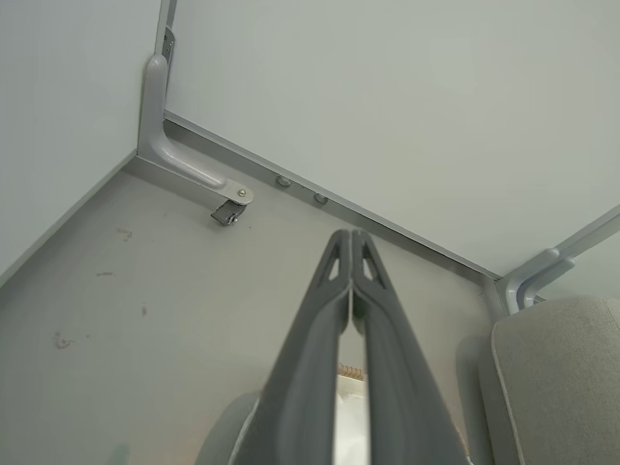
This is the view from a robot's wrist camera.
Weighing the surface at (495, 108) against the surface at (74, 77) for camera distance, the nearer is the surface at (74, 77).
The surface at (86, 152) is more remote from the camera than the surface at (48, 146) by 74 mm.
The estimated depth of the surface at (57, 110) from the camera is 321 mm.
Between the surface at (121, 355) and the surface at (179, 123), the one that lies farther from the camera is the surface at (179, 123).
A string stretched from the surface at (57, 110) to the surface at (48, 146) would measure 41 mm.
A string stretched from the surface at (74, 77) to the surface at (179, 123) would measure 340 mm.
